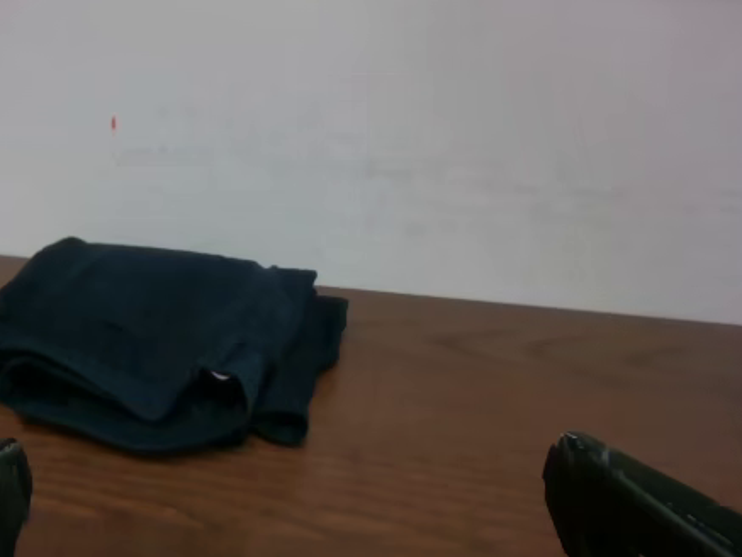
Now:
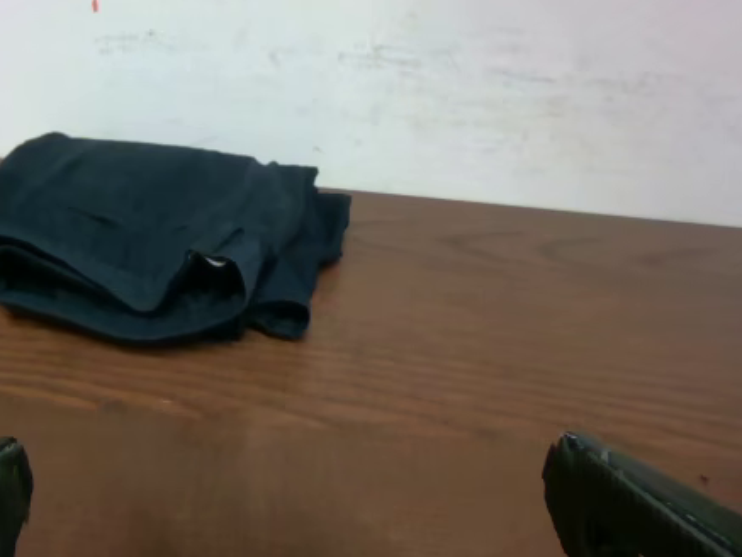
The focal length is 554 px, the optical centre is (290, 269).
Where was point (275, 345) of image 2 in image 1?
[276, 451]
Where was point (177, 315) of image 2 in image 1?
[182, 424]
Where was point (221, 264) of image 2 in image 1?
[225, 377]
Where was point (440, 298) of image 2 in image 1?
[433, 401]
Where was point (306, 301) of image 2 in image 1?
[304, 408]
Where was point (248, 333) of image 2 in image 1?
[250, 439]
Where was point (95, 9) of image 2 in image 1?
[114, 126]
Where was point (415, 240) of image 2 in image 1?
[409, 340]
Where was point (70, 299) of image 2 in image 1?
[82, 408]
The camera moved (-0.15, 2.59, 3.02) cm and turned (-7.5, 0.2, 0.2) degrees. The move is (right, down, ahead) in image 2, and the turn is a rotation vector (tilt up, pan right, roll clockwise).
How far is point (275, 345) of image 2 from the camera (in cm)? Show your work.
In image 1: (276, 451)
Lens distortion: small
Without the rotation = (276, 451) rotated by (7.5, -0.2, -0.2) degrees = (275, 374)
Shift in y = 374 - 345 = 29 px
Pixels from centre = 374 - 269 = 105 px
Depth = (focal length * move down - pixels from centre * move ahead) / shift = (554 * 2.59 - 105 * 3.02) / 29 = (1434.86 - 317.1) / 29 = 1117.76 / 29 = 38.5 cm
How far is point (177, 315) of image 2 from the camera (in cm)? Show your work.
In image 1: (182, 424)
Lens distortion: small
Without the rotation = (182, 424) rotated by (7.5, -0.2, -0.2) degrees = (183, 349)
Shift in y = 349 - 315 = 34 px
Pixels from centre = 349 - 269 = 80 px
Depth = (focal length * move down - pixels from centre * move ahead) / shift = (554 * 2.59 - 80 * 3.02) / 34 = (1434.86 - 241.6) / 34 = 1193.26 / 34 = 35.1 cm
